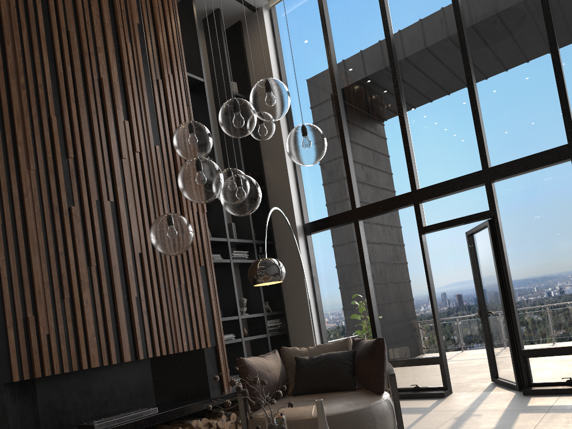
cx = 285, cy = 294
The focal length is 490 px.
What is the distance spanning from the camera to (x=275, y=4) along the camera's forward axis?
23.4ft

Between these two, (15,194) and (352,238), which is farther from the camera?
(352,238)

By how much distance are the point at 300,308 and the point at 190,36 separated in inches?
158

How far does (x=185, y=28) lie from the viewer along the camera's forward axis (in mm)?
6687

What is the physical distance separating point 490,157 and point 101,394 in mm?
4962

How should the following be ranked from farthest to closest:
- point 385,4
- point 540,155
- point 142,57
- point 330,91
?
point 330,91 > point 385,4 > point 142,57 > point 540,155

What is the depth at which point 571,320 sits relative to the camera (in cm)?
513

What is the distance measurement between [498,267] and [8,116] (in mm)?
5133

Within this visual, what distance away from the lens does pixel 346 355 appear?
15.7 ft

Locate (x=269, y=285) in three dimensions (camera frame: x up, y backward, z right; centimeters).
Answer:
(12, -722, -24)

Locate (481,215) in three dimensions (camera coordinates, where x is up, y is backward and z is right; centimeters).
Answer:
(89, -554, 221)

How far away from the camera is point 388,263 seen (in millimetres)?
6376

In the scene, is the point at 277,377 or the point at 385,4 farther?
the point at 385,4

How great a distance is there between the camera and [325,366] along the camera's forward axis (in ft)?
15.7

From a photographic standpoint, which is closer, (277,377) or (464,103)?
(277,377)

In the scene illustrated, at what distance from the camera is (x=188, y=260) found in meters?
5.61

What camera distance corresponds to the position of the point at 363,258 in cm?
648

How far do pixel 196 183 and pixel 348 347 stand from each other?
3.08 metres

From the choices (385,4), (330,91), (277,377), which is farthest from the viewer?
(330,91)

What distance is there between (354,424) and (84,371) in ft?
9.06

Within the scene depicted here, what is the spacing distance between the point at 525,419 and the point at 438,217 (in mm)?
2649

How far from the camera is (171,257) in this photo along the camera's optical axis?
17.7 feet

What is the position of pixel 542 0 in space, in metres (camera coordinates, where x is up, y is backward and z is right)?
(3.05, -5.07, 2.66)
